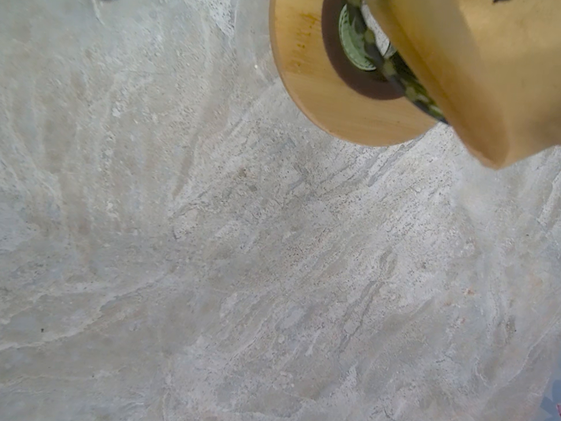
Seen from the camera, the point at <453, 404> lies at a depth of 0.400 metres.
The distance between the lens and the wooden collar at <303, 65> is 0.161 metres.
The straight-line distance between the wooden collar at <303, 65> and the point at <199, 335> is 0.227 metres.
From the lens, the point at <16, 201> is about 0.262 metres away.
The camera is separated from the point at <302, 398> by 0.354 metres.
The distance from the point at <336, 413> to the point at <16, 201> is 0.308 metres.
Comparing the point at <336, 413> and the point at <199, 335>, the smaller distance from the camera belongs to the point at <199, 335>.
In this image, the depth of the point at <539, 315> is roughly 0.399 metres.
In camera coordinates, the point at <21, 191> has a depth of 0.261 metres.
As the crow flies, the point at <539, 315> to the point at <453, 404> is 0.127 metres.
